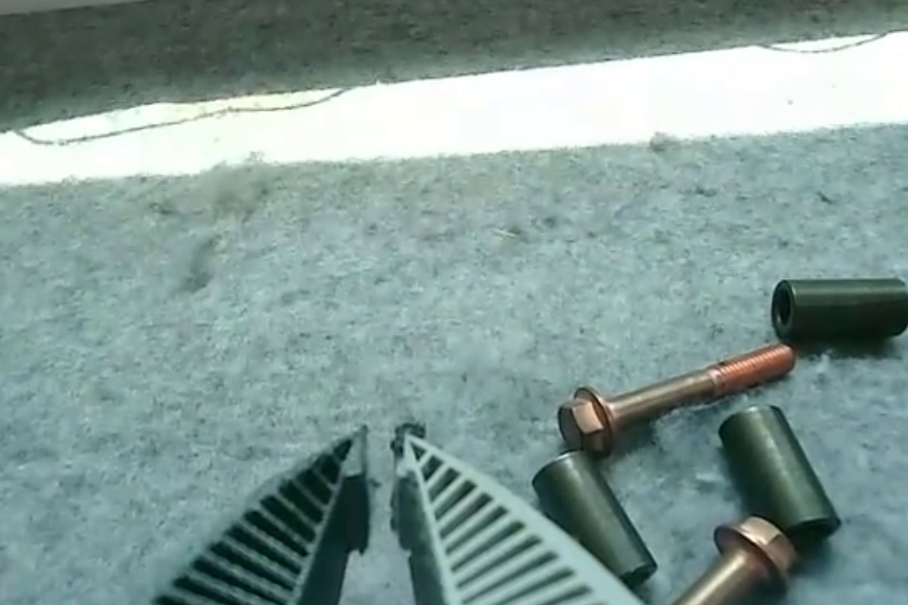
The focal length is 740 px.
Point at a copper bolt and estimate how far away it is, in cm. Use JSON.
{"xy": [756, 556], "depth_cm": 18.0}
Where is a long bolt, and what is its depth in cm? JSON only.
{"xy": [593, 421], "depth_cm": 20.4}
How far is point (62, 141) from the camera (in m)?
0.34
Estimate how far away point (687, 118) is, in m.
0.31
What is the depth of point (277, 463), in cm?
22.0
